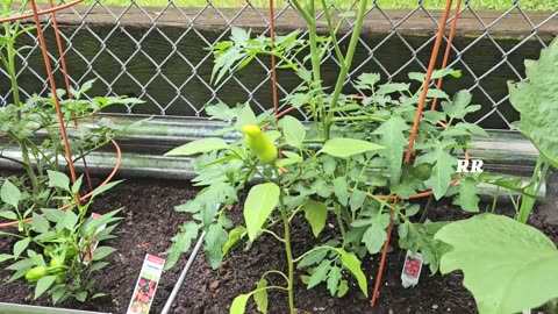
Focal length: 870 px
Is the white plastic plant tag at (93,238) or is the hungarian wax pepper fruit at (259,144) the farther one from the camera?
the white plastic plant tag
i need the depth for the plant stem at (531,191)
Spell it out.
one hundred forty-four centimetres
